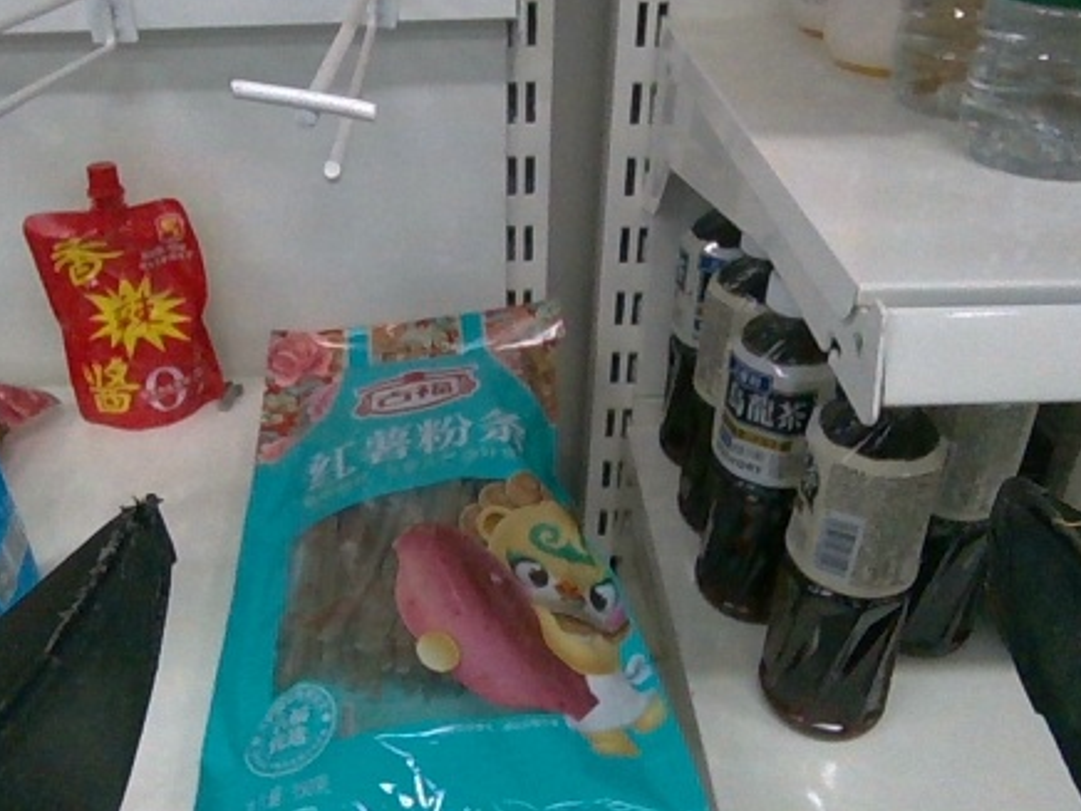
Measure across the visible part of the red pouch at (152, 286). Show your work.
Real span ≈ 9.4 cm
Endpoints: (56, 317), (205, 270)
Span in the image = √((205 − 56)² + (317 − 270)²) = 156 px
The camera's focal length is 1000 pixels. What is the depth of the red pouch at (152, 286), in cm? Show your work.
Depth = focal length × real span / span in the image = 1000 × 9.4 / 156 = 60.3 cm
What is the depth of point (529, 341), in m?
0.661
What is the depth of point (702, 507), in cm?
62.3
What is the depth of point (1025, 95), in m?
0.356
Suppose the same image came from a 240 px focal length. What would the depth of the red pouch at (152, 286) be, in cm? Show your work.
Depth = focal length × real span / span in the image = 240 × 9.4 / 156 = 14.5 cm
